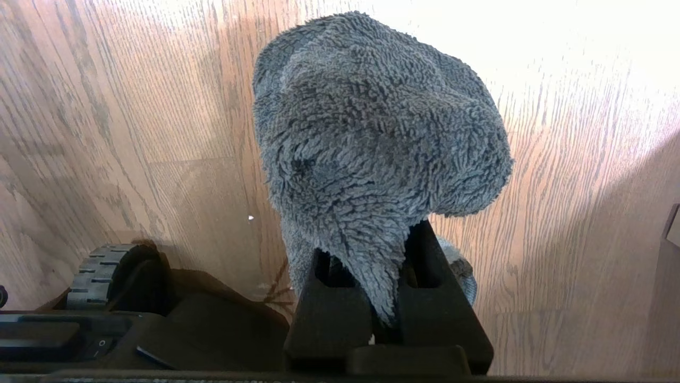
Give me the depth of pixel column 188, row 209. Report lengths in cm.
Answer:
49.9 centimeters.
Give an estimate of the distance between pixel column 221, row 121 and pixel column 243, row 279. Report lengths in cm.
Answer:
25.5 centimeters.
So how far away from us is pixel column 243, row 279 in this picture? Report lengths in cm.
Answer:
55.0 centimeters.
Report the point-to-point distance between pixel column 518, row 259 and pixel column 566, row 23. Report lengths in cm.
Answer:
33.5 centimeters.
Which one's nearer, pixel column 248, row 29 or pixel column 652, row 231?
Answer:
Pixel column 248, row 29.
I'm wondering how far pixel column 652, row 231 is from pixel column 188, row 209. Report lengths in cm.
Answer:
69.8 centimeters.
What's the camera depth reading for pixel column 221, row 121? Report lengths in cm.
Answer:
44.4 centimeters.
